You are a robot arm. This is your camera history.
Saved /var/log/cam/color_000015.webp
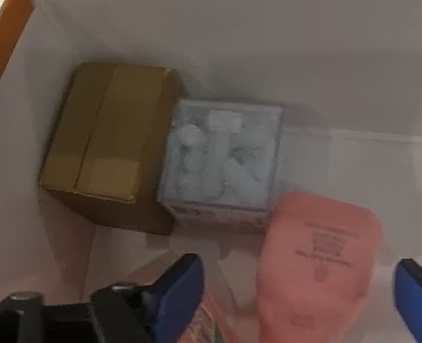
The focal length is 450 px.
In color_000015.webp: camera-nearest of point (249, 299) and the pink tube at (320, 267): The pink tube at (320, 267)
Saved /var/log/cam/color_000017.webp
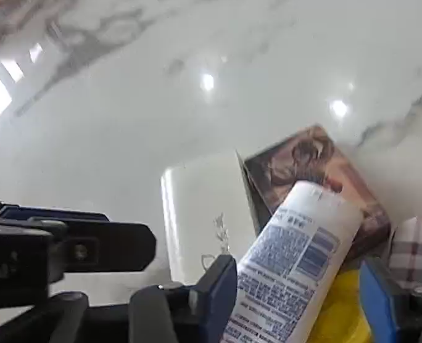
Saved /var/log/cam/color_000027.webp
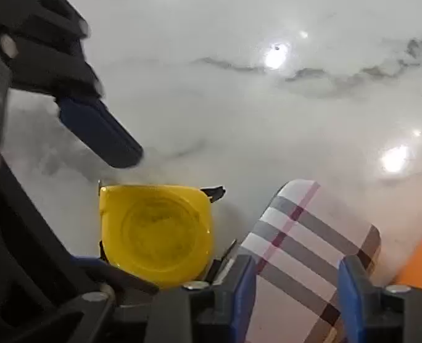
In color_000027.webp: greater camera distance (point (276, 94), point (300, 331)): Point (276, 94)
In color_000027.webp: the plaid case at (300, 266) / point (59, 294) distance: 11.5 centimetres
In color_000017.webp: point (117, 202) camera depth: 33.9 centimetres
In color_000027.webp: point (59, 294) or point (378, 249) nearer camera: Point (59, 294)
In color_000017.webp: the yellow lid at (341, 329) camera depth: 21.3 centimetres
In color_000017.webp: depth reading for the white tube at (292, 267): 22.1 centimetres
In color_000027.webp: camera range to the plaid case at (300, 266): 20.6 centimetres
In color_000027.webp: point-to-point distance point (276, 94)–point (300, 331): 14.0 centimetres
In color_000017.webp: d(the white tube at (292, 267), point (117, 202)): 16.3 centimetres
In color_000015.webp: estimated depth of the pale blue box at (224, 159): 18.0 centimetres
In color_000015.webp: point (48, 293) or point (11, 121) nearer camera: Point (11, 121)
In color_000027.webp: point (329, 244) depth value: 21.2 centimetres
